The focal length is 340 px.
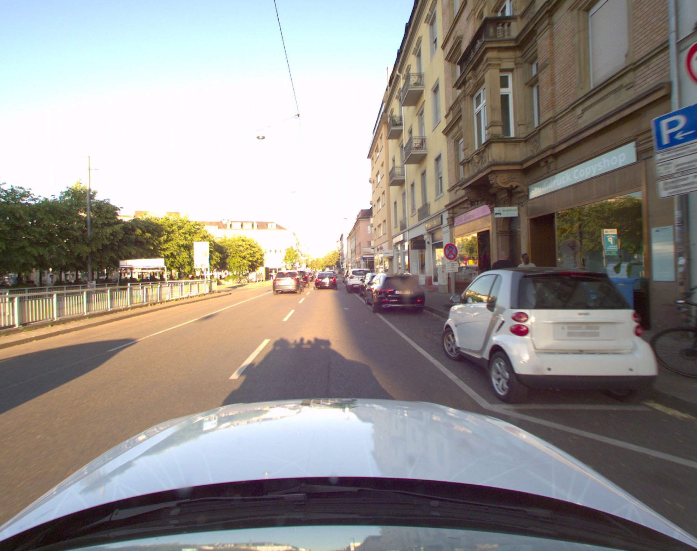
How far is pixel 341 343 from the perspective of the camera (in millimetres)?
7436

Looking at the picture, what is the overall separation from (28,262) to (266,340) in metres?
22.5

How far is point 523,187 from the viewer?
436 inches

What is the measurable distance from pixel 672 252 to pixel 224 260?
45879 mm

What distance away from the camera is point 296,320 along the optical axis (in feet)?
35.8

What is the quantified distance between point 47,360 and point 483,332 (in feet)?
26.2

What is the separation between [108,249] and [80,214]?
3597 mm

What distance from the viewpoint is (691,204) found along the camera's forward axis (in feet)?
20.8

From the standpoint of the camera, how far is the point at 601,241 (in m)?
11.2

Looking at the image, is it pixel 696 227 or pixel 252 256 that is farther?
pixel 252 256

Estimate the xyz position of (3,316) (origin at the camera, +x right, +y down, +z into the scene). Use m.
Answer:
(-9.51, 1.12, 8.78)

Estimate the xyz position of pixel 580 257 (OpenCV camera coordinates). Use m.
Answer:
(6.23, -0.49, 9.74)

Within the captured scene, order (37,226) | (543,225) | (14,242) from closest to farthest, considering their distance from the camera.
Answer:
1. (543,225)
2. (14,242)
3. (37,226)

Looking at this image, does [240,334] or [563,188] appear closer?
[240,334]

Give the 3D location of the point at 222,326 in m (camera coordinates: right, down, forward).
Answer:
(-3.71, 1.47, 9.80)

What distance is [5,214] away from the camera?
19.8 meters

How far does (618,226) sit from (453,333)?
29.2ft

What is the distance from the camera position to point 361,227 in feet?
217

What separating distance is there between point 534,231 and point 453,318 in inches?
265

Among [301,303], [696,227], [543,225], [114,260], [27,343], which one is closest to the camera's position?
[696,227]

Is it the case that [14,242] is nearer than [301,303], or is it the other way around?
[301,303]

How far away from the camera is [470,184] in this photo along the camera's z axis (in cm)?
1259

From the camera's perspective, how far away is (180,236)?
34.8 m
